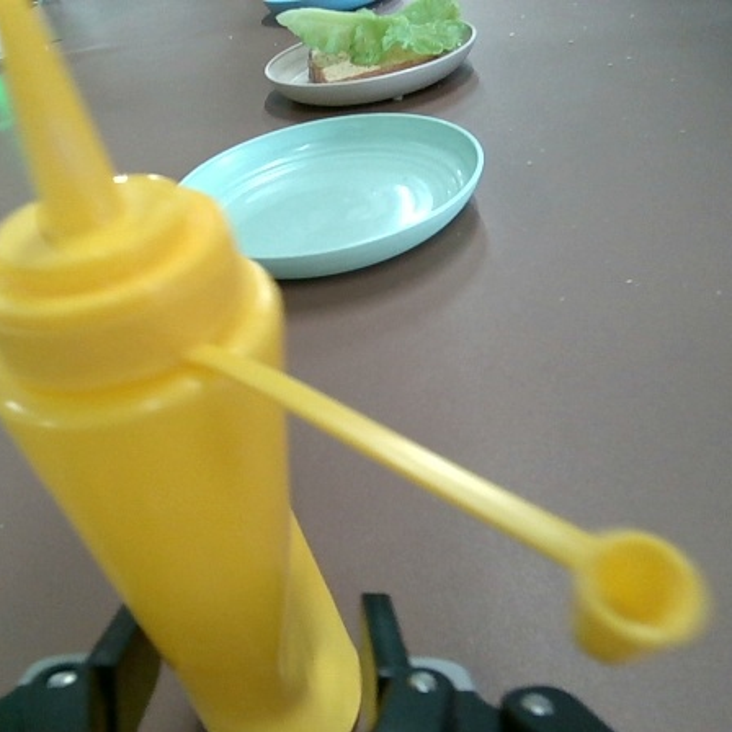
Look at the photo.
Q: How far must I push the gripper forward so the fingertips line up with the mint-green plate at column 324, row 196 in inches?
A: 10.9
Q: Relative to my fingertips, how far to the side is the mint-green plate in inches? Use signs: + is right.
A: 1.0
Q: Figure out the distance from the fingertips to the yellow squeeze bottle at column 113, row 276. Give it in inches.
A: 4.7
Q: For alignment with the mint-green plate, how much vertical motion in the tool frame does the gripper need in inches? Use signs: + is down.
A: -6.3
